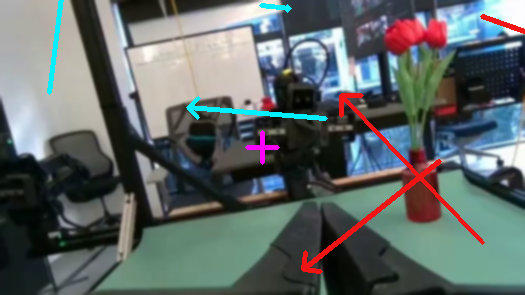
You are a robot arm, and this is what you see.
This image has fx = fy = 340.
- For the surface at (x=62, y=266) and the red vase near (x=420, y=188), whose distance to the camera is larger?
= surface at (x=62, y=266)
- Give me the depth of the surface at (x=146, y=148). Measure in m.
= 0.79
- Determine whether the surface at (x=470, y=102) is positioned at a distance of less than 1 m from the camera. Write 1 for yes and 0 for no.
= 0
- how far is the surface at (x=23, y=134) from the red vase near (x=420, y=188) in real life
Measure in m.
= 3.62
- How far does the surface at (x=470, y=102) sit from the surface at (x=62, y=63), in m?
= 3.72
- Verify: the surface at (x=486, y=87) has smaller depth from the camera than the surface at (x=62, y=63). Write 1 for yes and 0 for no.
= 1
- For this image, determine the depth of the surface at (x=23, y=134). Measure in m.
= 3.26
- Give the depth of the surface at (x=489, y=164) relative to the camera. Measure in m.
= 3.23
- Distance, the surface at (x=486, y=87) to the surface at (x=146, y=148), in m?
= 2.22
